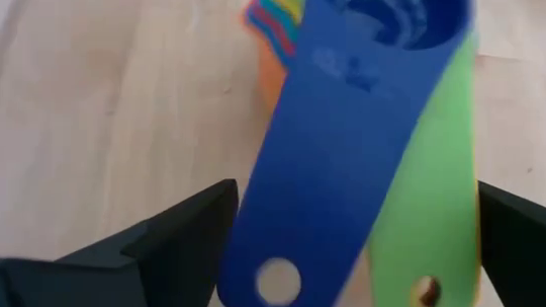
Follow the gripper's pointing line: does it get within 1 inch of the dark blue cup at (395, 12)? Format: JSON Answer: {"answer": false}
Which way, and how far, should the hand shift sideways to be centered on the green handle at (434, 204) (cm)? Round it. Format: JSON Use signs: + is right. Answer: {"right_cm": 2}
